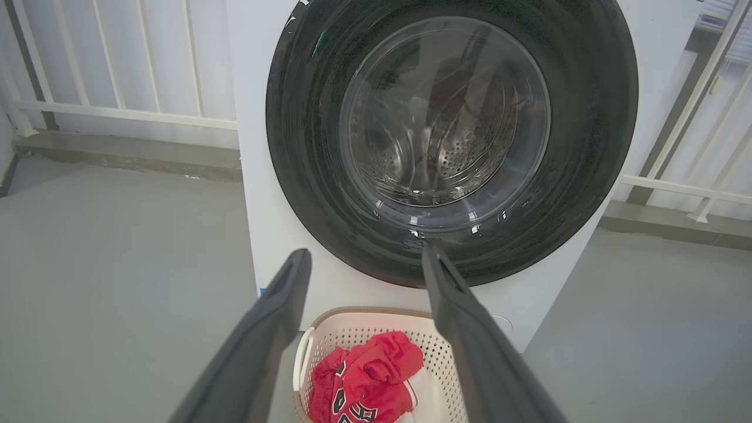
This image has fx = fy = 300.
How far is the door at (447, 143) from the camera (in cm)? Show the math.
Physical size ≈ 46.4 cm
Endpoints: (268, 143), (629, 143)
Size in the image = 629 − 268 = 361 px
Distance from the camera = focal length × physical size ÷ size in the image = 300 × 46.4 ÷ 361 = 38.6 cm
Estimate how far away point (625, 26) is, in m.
0.30
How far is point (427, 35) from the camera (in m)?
0.37
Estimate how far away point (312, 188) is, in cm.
44.8
